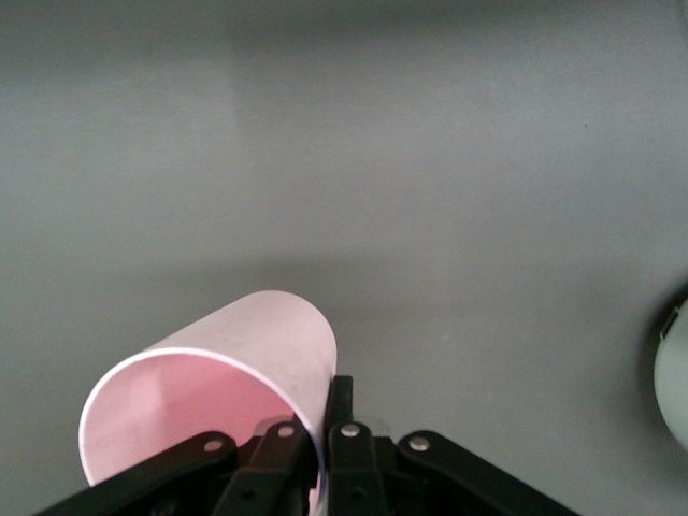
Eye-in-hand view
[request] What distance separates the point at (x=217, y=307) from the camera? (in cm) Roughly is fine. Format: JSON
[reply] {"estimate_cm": 47}
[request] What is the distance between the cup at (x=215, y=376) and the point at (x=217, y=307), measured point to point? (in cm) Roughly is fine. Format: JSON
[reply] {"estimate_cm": 26}
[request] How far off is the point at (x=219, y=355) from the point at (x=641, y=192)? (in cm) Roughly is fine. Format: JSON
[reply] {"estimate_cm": 43}
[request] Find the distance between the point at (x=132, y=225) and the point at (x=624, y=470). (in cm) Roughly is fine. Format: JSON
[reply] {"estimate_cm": 61}
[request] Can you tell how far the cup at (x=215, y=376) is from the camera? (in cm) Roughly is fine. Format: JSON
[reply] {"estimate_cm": 22}
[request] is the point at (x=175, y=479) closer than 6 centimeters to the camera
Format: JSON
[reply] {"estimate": false}
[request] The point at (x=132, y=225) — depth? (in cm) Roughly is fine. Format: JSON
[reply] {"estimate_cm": 45}
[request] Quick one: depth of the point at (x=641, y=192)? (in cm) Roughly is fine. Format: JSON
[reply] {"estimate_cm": 40}
